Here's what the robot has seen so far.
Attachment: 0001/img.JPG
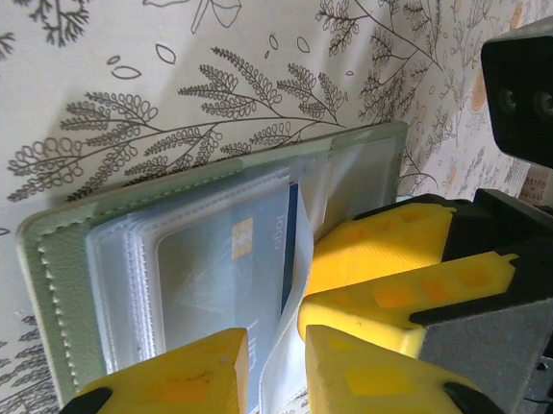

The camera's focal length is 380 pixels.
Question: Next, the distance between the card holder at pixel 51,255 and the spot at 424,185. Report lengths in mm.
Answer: 213 mm.

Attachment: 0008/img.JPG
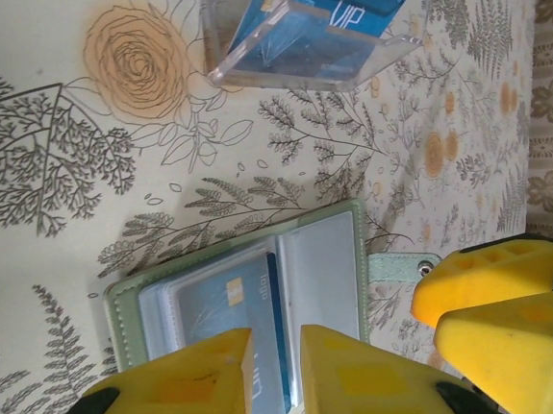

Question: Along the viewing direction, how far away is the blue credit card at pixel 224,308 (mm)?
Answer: 154 mm.

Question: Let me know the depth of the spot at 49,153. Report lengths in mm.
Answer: 115 mm.

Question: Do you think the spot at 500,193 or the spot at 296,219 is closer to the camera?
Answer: The spot at 296,219.

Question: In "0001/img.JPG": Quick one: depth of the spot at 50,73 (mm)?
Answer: 67 mm.

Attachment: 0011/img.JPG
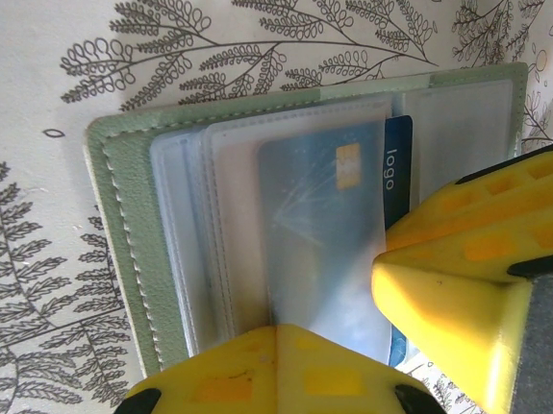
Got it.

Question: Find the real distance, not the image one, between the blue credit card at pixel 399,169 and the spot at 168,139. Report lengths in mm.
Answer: 72 mm.

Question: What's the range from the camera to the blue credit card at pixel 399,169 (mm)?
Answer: 117 mm.

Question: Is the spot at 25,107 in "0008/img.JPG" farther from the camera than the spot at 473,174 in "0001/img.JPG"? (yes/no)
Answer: No.

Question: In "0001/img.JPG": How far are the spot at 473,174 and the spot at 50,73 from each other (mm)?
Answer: 327 mm.

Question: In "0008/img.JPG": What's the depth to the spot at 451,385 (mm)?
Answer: 63 mm.

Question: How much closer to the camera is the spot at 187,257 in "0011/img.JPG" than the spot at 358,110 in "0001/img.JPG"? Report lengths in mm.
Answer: 64 mm.

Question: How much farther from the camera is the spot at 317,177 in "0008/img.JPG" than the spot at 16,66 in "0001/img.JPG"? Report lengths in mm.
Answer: 147 mm.

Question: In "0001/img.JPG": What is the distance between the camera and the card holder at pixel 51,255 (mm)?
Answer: 76 mm.

